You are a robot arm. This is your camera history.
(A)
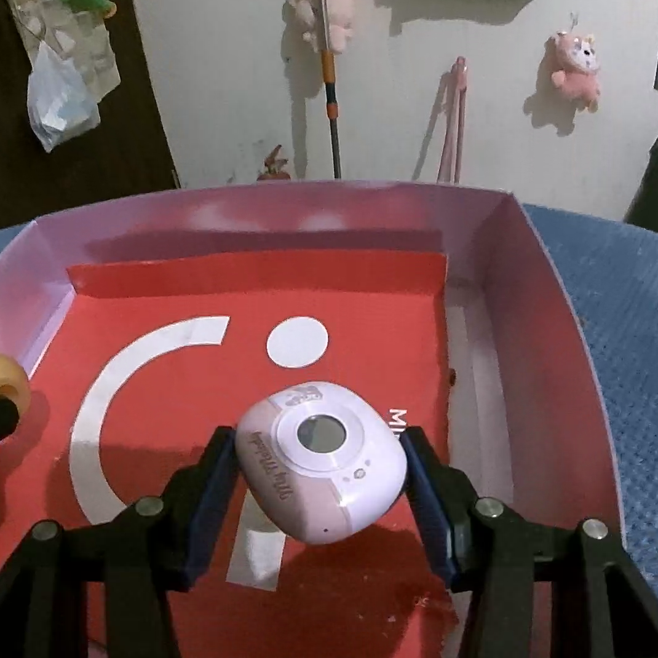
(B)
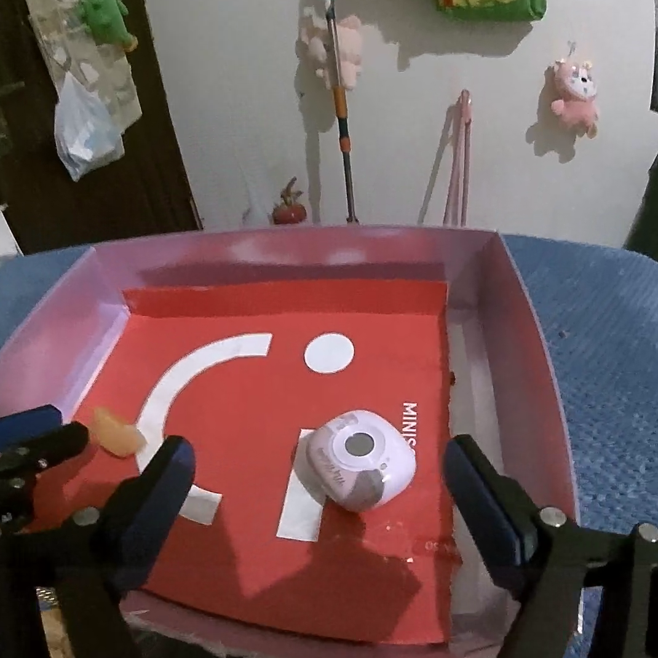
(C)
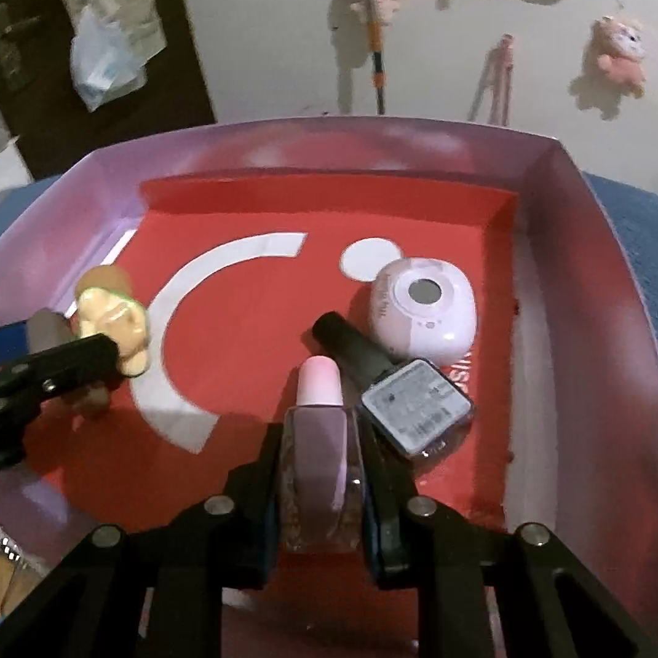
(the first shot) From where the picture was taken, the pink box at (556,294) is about 11.6 centimeters away.
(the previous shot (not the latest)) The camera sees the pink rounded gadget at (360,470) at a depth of 16.3 centimeters.
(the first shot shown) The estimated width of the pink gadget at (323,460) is 4.4 centimeters.
